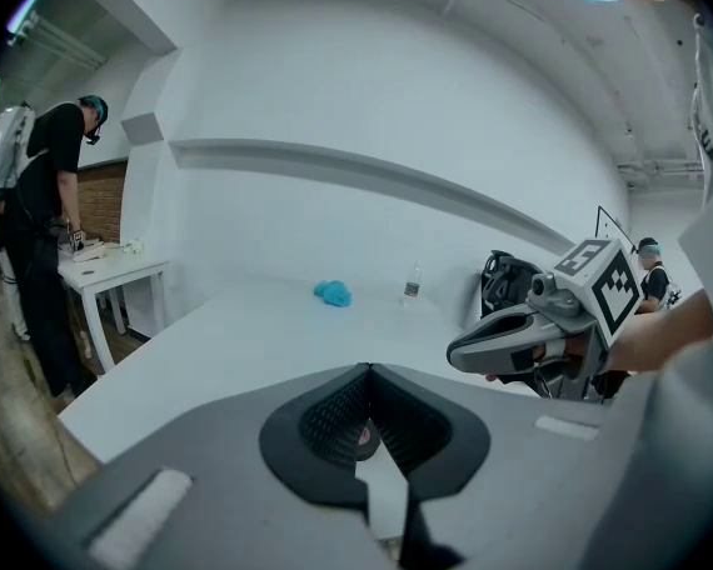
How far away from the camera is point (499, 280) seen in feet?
1.804

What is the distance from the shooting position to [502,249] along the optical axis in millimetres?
1169

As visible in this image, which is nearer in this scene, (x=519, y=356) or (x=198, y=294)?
(x=519, y=356)

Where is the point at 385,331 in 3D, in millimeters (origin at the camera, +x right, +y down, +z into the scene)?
(100, 163, 637)

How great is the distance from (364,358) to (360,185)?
93.1 centimetres

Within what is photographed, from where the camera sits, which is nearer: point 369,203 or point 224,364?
point 224,364

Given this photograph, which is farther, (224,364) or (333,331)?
(333,331)

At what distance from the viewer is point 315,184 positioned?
0.991m

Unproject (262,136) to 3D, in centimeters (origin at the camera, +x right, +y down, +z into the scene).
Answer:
(-50.9, -77.5, 78.2)

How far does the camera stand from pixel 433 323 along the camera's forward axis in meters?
0.777

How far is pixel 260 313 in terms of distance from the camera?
0.587 meters

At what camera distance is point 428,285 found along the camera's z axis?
1191mm

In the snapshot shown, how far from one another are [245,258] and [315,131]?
0.824 metres

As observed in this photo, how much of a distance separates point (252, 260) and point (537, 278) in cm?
124.8

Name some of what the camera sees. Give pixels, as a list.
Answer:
- tape (364, 433)

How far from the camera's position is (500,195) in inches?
36.99

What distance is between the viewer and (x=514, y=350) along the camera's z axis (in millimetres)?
119

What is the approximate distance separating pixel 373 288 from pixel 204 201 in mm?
1222
